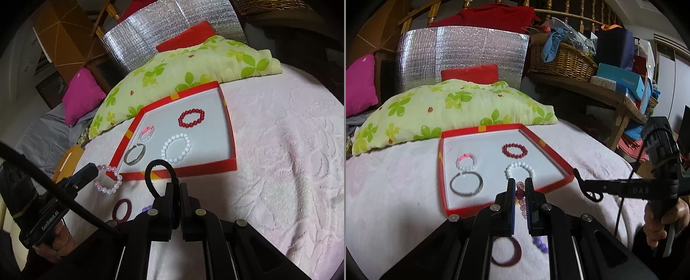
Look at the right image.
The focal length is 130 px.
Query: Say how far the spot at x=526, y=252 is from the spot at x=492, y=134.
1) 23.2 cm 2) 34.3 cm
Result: 2)
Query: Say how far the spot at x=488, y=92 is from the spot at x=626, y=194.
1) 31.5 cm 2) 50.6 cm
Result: 2)
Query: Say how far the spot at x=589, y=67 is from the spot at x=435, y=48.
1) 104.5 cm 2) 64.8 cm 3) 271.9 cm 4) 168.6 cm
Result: 1)
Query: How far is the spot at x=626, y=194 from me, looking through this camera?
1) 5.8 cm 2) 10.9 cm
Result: 2)
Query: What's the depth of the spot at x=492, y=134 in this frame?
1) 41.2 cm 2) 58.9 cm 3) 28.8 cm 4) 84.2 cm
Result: 1)
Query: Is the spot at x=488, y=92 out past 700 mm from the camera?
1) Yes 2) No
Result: 2)
